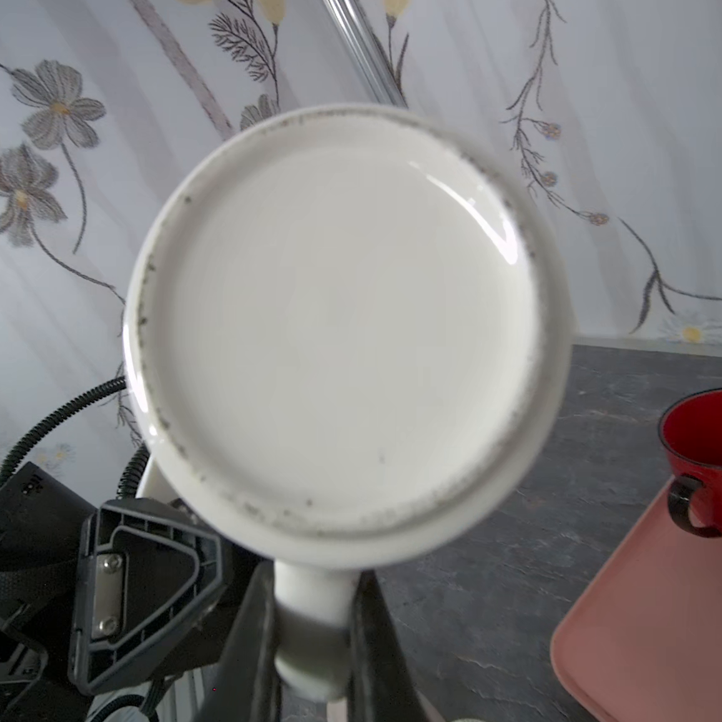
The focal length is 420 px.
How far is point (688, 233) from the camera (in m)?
0.500
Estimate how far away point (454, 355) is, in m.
0.063
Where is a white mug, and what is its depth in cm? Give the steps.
Location: (348, 331)
Endpoints: (198, 514), (490, 165)
Apparent size = sqrt((490 - 198)^2 + (514 - 165)^2) = 455 px
True size: about 6.7 cm
Distance from the camera = focal length * true size / apparent size = 420 * 6.7 / 455 = 6.2 cm
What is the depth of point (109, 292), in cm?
60.7
